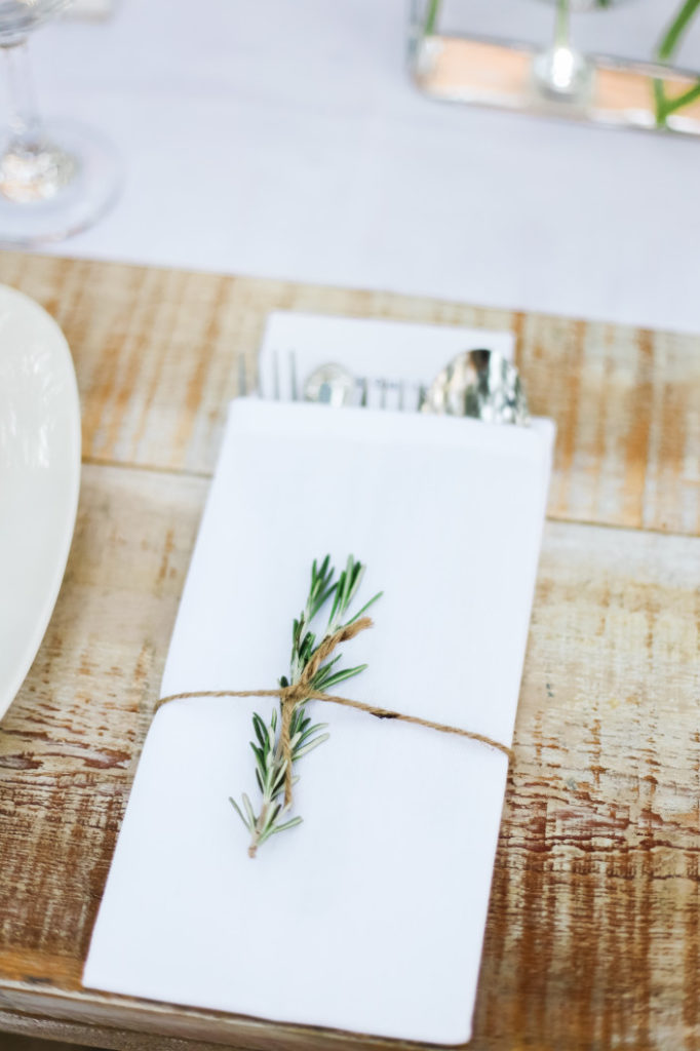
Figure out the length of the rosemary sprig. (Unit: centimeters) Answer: Approx. 9.4 centimeters.
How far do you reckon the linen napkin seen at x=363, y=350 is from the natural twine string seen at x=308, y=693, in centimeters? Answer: Approx. 16.0 centimeters.
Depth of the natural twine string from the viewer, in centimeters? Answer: Approx. 46.1 centimeters.
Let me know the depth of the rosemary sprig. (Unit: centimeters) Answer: Approx. 46.3 centimeters.
